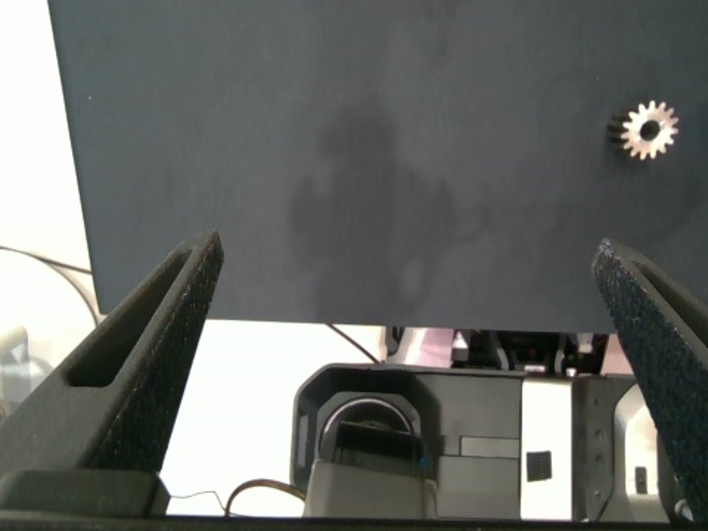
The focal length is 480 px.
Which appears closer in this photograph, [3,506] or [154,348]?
[3,506]

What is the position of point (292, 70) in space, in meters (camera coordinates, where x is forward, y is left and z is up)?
(0.367, 0.047, 0.150)

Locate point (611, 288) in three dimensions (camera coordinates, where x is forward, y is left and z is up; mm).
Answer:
(116, -64, -6)

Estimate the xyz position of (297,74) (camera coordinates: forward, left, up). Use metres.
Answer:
(0.368, 0.043, 0.147)

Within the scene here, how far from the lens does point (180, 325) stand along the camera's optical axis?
96 millimetres

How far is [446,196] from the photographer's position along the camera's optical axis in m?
0.394

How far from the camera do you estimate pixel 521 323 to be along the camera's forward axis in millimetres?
428

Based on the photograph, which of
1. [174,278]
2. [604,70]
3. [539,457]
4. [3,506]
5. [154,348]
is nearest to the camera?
[3,506]

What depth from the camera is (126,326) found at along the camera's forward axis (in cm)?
9.1

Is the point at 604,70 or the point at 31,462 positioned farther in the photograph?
the point at 604,70

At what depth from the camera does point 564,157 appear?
380 millimetres

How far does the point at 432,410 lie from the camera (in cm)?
48.4

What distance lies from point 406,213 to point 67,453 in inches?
13.80

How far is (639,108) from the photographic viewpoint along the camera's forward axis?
1.131ft

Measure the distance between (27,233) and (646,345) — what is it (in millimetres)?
1287

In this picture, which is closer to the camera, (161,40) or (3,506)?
(3,506)

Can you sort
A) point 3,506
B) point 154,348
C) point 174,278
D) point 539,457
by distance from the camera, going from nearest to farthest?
point 3,506 < point 154,348 < point 174,278 < point 539,457

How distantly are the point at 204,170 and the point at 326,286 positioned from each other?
141 millimetres

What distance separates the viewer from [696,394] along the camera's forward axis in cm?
8.3

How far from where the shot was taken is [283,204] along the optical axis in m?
0.401

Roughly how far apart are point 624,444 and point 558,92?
0.367m

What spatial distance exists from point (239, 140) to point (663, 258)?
37.1cm

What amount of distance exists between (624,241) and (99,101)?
445 millimetres
